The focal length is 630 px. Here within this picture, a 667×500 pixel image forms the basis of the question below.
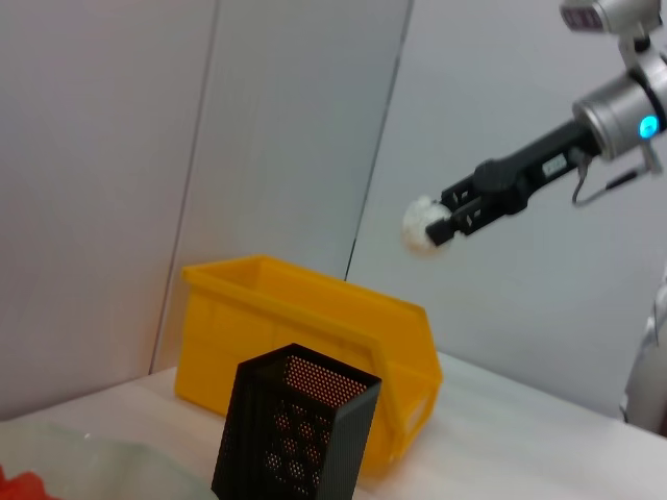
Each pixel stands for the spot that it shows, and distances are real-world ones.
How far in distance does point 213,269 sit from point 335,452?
0.814ft

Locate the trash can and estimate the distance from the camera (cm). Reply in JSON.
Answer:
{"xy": [302, 332], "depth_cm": 50.7}

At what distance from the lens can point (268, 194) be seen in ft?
2.29

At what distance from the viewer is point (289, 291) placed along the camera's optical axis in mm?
647

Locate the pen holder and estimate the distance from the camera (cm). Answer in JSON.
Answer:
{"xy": [297, 427], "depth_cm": 37.5}

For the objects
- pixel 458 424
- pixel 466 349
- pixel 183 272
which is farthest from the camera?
pixel 466 349

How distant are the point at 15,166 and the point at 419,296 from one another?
1.981 ft

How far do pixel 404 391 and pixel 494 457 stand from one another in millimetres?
110

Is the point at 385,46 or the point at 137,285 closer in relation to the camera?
the point at 137,285

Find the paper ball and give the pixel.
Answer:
(420,225)

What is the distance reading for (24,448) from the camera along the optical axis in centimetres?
35.9

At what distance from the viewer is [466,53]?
85.4 cm

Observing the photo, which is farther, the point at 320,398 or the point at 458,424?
the point at 458,424

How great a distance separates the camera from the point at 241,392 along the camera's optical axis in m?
0.39

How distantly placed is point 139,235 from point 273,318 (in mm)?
135

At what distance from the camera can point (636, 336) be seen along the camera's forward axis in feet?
2.60

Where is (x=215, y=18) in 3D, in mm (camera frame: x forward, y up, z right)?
(552, 203, -96)

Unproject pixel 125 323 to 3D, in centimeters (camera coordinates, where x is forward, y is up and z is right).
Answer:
(55.4, -6.1, -17.4)

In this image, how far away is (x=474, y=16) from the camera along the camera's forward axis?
33.28 inches

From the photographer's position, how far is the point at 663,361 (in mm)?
2469
